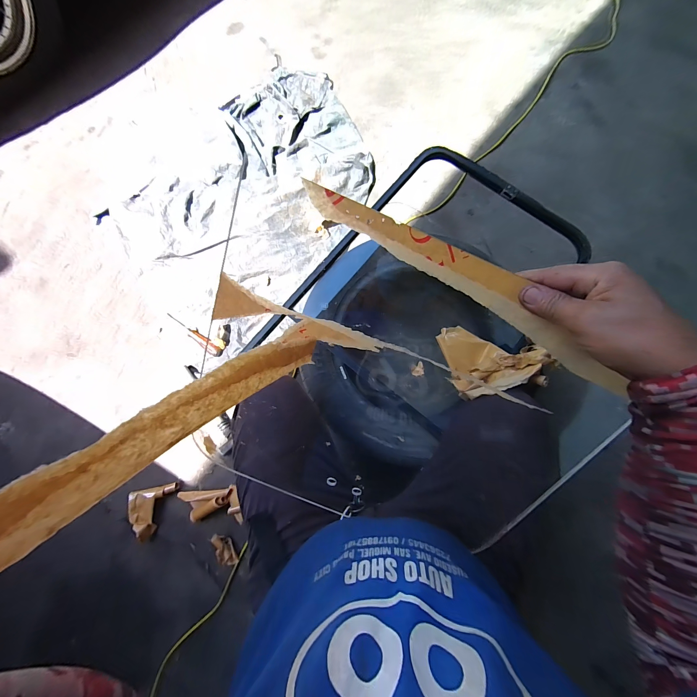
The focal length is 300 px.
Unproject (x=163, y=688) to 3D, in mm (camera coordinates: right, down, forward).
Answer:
(-412, 757, 662)

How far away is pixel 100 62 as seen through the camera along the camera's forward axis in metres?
1.213

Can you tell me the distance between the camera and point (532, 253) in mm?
907

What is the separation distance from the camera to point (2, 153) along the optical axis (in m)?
1.020

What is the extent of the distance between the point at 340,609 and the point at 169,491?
689 millimetres

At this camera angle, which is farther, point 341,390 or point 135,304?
point 135,304

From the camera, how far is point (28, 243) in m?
0.937

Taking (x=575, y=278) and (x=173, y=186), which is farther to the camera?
(x=173, y=186)

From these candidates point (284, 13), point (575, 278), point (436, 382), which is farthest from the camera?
point (284, 13)

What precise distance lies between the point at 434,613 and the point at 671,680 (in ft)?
0.505

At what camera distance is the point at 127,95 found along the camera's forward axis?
1.046 m

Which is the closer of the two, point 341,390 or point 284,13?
point 341,390

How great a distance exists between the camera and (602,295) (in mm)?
231

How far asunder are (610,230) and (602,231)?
0.076 feet

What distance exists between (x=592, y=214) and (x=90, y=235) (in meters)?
1.566

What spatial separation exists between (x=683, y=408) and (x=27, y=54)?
189.2cm

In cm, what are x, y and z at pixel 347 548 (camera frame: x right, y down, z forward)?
(-0.1, 21.2, 31.5)

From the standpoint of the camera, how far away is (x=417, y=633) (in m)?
0.222

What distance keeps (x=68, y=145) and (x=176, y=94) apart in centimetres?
40.1

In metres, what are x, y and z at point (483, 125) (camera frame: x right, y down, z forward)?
(0.448, -0.740, 0.986)

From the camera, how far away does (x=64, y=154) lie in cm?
99.7

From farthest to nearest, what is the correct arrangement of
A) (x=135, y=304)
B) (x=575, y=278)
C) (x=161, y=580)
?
1. (x=135, y=304)
2. (x=161, y=580)
3. (x=575, y=278)

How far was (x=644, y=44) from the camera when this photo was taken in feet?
3.768
